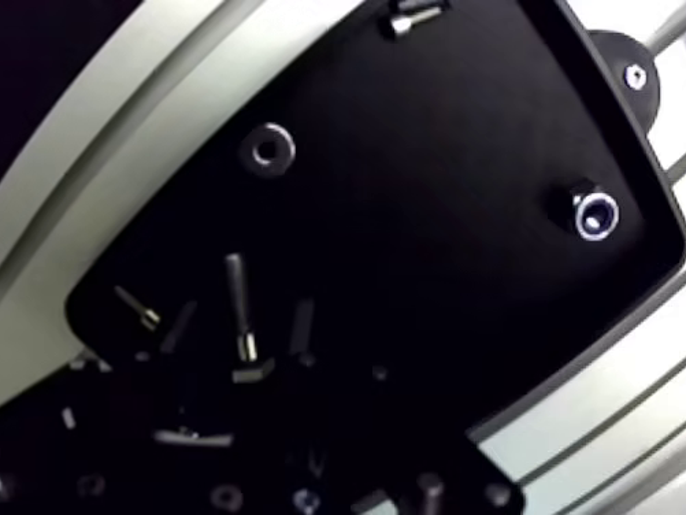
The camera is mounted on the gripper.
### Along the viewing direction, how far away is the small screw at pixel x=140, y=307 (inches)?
7.2

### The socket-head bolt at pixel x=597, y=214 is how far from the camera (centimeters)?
17.1

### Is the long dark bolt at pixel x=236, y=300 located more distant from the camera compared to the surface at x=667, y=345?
No.

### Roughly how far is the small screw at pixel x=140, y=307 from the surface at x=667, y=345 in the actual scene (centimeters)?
23.4

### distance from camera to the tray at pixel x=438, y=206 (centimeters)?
17.8

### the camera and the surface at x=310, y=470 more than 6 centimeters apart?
Yes.

